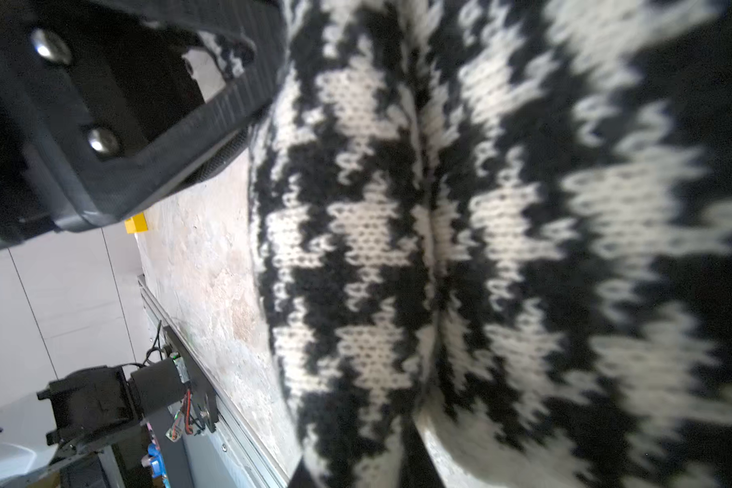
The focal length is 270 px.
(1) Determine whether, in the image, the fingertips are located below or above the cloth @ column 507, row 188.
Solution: The fingertips appear below the cloth @ column 507, row 188 in the image.
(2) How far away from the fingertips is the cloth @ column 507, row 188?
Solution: 7.9 centimetres from the fingertips.
